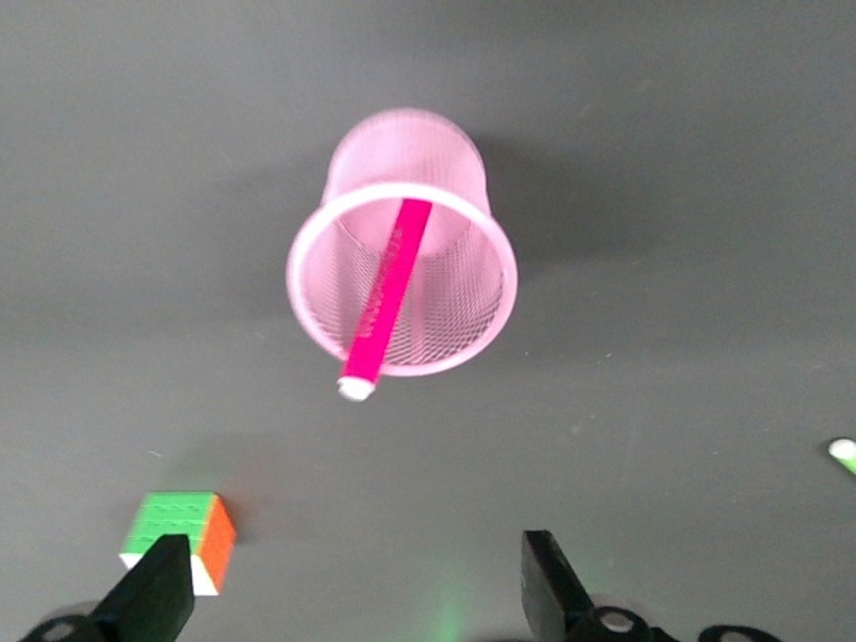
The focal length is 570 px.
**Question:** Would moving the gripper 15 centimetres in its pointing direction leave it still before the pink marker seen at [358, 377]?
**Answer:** No

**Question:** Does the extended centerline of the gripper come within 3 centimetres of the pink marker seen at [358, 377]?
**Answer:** No

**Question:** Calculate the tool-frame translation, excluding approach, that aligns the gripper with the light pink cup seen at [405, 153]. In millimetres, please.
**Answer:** You'd move 14 millimetres right and 137 millimetres up.

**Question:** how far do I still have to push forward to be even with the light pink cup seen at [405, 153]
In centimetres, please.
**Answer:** Still 7.1 centimetres.

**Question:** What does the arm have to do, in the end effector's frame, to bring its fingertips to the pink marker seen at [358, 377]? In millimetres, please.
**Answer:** Move 4 millimetres left, 48 millimetres up and 66 millimetres forward.

